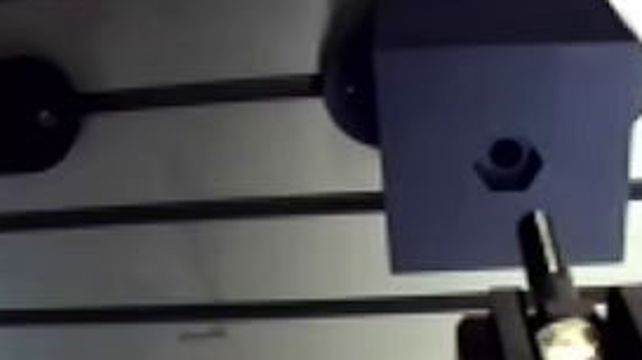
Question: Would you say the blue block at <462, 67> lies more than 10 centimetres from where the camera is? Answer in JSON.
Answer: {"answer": true}

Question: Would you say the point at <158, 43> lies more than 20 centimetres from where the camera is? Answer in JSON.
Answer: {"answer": true}

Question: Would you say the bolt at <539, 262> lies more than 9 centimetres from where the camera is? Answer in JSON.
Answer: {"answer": true}

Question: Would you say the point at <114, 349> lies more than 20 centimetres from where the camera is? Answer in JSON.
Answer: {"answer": true}

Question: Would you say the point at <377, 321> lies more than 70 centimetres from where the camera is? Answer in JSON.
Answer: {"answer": false}

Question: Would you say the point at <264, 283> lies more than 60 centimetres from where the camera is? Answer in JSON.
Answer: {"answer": false}

